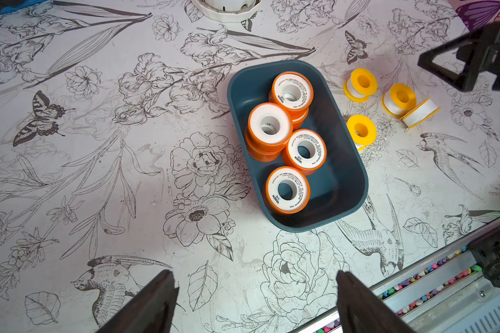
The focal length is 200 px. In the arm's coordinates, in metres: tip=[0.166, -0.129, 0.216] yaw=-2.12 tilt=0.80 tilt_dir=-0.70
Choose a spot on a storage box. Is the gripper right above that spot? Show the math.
Storage box: at (344, 169)
Going straight down, the gripper lands at: (236, 254)
Error right in the picture ~ 0.168 m
Error up in the picture ~ 0.122 m
Picture right, in the arm's axes = (cos(yaw), sin(yaw)) = (cos(-2.12), sin(-2.12)) = (-0.522, -0.853)
Picture up, in the arm's axes = (-sin(yaw), cos(yaw)) = (0.853, -0.522)
Move = error right * picture right + error up * picture up = 0.168 * (-0.522, -0.853) + 0.122 * (0.853, -0.522) = (0.016, -0.207) m
Target = tip + move = (0.166, -0.129) + (0.016, -0.207) = (0.182, -0.336) m
Distance to move = sqrt(0.016**2 + (-0.207)**2) = 0.208 m
Lined up (within 0.02 m)? 0.208 >= 0.02, so no
